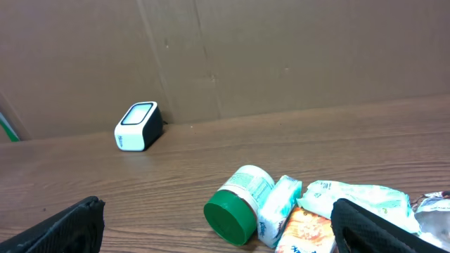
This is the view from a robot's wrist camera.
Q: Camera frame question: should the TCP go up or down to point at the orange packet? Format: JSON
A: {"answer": "down"}
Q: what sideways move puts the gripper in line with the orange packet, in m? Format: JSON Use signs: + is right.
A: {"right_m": 0.093}
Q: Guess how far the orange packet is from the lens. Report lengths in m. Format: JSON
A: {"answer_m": 0.249}
